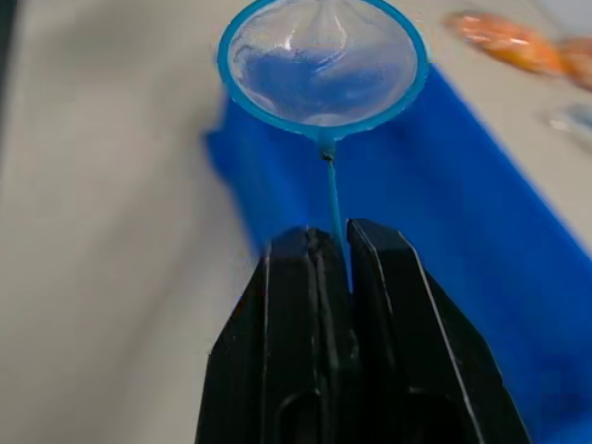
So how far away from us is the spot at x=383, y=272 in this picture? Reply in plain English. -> The spot at x=383, y=272 sits 2.8 inches from the camera.
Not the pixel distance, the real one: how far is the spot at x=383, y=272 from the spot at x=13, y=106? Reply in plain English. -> The segment joining the spot at x=383, y=272 and the spot at x=13, y=106 has a length of 13.3 inches.
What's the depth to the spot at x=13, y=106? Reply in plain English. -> The distance from the camera to the spot at x=13, y=106 is 12.8 inches.
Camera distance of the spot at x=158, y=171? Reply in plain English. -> In this image, the depth of the spot at x=158, y=171 is roughly 12.6 inches.
